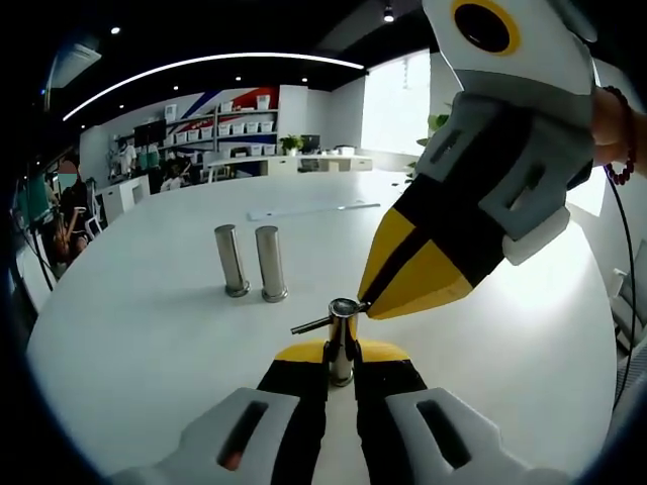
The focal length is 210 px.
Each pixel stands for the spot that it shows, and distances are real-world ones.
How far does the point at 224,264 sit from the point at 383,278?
0.471 ft

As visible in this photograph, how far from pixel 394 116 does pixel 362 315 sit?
12.861ft

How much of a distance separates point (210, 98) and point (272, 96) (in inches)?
64.25

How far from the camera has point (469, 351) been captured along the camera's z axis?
0.432ft

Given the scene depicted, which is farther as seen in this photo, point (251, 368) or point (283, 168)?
point (283, 168)

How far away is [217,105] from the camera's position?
12.123 feet

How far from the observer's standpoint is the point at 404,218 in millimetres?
91

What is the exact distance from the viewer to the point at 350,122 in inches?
170.41

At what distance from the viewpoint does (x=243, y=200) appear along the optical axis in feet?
1.64

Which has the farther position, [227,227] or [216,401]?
[227,227]

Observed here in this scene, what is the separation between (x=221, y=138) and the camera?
13.122 feet

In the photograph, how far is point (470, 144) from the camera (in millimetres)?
75

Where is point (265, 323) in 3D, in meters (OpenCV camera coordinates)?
(-0.057, 0.063, 0.158)

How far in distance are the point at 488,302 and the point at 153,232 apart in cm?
54.8

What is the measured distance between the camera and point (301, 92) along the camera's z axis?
4477mm

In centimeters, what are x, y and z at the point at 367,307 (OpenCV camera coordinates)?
(1.5, 2.9, 9.7)

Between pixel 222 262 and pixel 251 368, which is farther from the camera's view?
pixel 222 262

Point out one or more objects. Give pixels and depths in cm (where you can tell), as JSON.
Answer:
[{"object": "thin cotter pin", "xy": [312, 325]}, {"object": "upright metal pin", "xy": [343, 343], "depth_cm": 9.8}]
